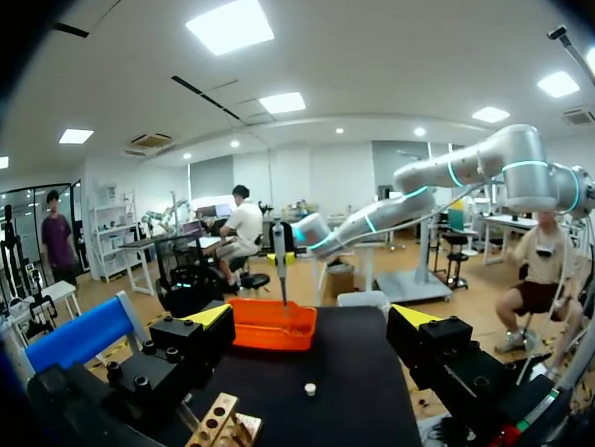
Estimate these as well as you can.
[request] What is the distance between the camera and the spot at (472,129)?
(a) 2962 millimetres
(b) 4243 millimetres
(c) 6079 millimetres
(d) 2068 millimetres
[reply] (a)
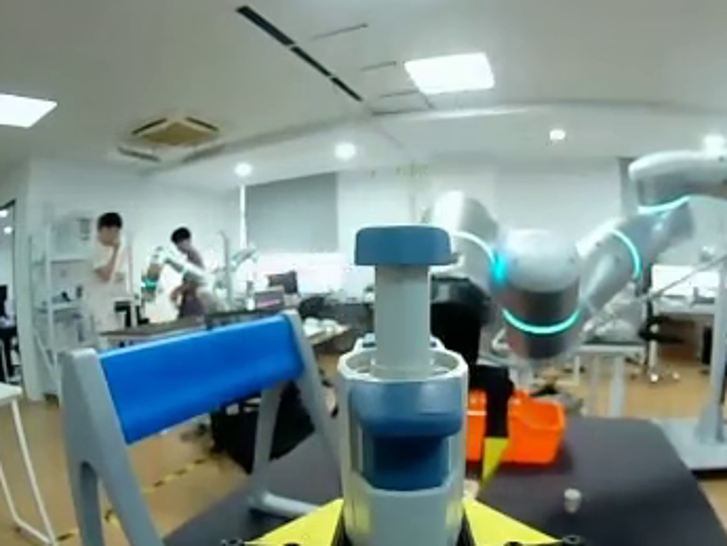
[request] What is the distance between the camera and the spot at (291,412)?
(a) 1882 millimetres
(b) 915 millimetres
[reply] (a)
